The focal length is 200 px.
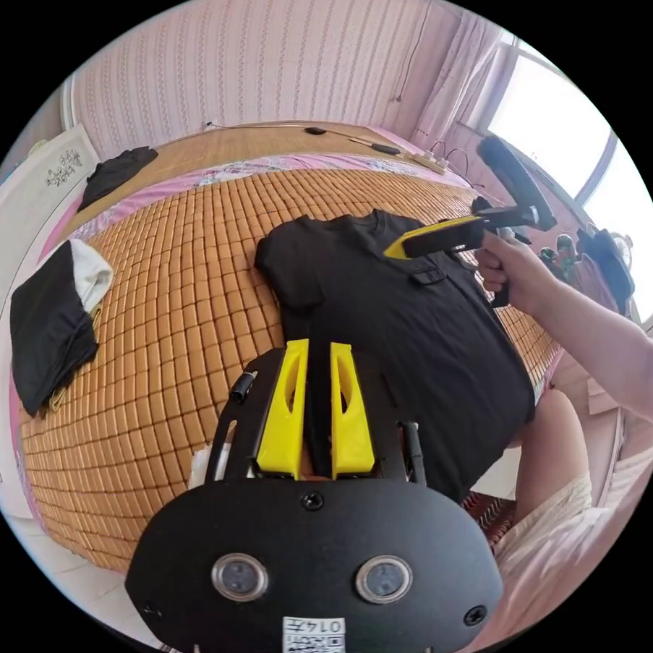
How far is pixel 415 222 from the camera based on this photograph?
1.543 ft

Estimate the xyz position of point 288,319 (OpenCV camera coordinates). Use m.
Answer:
(-0.055, -0.010, 0.293)

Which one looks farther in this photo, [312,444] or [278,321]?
[278,321]

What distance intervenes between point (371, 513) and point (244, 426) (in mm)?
53

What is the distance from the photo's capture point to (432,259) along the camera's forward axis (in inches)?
16.13

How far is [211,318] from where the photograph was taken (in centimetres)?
27.3

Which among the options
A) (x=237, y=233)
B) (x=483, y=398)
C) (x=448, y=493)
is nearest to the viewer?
(x=448, y=493)

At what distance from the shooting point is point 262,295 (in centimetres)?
30.7

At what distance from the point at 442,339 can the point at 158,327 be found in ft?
1.524

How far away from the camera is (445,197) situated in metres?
0.656

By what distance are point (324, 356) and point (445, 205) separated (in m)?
0.758

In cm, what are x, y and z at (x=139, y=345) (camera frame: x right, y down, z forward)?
(-29.0, 2.4, 23.2)

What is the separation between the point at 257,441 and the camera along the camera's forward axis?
0.203 feet

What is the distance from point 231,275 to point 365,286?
227 millimetres

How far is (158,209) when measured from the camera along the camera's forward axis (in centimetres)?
38.6

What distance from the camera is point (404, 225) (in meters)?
0.455

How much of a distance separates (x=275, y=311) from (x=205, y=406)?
16.5cm

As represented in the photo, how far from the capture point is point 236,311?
0.286m

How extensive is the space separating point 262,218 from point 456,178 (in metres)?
1.197

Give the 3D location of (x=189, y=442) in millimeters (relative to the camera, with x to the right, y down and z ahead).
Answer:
(-168, 140, 189)

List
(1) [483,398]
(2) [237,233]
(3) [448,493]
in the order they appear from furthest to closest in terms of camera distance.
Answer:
(2) [237,233]
(1) [483,398]
(3) [448,493]

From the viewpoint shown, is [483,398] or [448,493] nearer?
[448,493]
